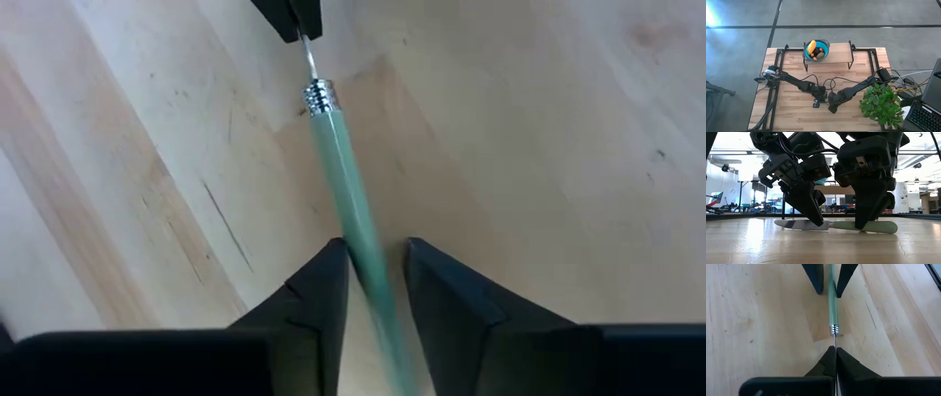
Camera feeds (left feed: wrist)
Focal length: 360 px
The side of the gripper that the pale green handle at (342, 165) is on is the left.
